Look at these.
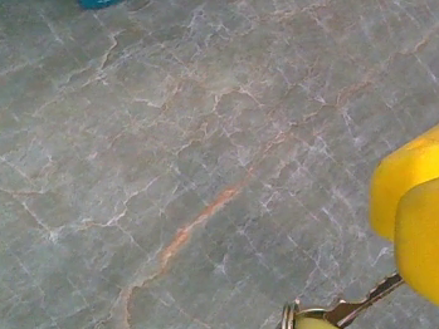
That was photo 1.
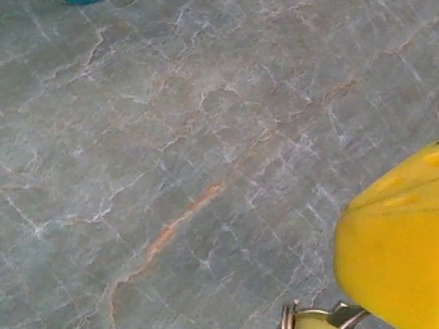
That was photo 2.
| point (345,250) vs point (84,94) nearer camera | point (345,250) |
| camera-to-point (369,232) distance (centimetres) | 9 |
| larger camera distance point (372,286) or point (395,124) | point (395,124) |
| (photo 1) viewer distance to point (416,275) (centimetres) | 7 |
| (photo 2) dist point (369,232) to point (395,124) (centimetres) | 24 |
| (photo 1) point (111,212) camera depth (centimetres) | 24 |
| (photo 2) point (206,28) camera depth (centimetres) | 27 |
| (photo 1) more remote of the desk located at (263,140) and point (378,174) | desk located at (263,140) |
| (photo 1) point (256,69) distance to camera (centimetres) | 27 |
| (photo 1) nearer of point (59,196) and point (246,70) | point (59,196) |
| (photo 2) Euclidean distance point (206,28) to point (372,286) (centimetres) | 21 |
